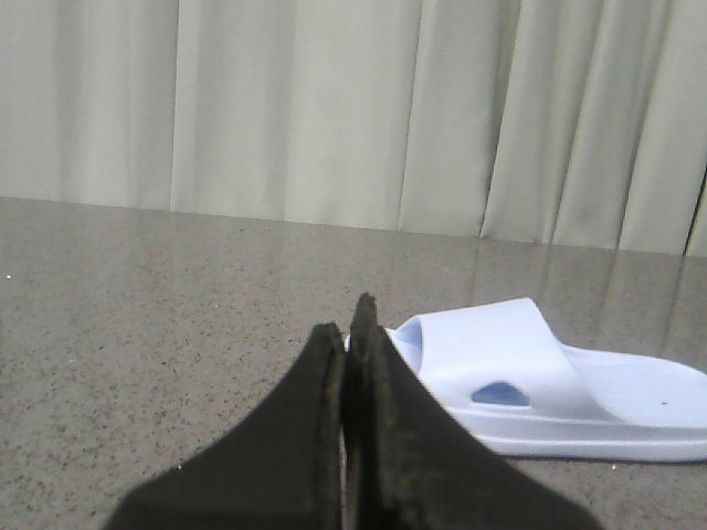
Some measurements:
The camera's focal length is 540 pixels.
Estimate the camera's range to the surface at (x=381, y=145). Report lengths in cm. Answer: 72.2 cm
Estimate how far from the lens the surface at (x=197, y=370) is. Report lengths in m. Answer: 0.350 m
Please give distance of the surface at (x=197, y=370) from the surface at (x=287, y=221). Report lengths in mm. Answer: 420 mm
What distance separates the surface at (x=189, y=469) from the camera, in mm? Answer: 63 mm
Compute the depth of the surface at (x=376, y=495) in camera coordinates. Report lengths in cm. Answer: 6.7 cm
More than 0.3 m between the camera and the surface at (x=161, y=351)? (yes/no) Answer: yes
